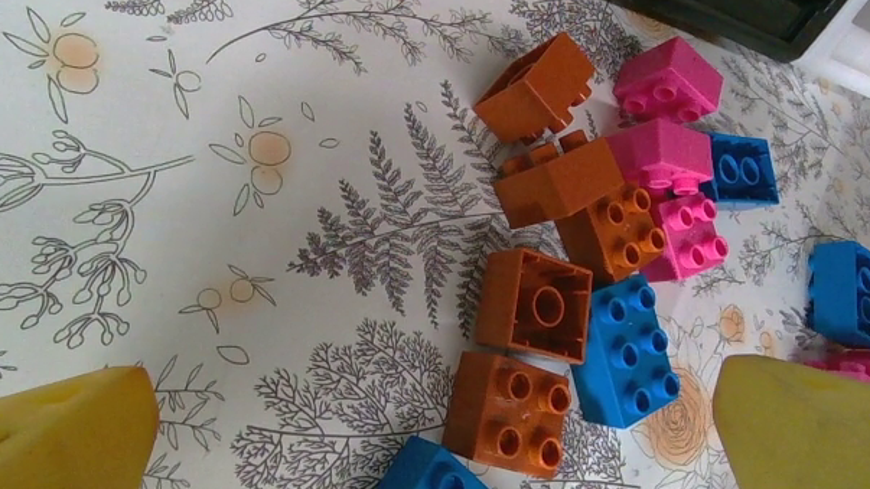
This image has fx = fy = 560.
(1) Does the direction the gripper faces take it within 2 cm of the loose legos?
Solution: No
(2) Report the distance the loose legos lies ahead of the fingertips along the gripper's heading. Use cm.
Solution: 9.9
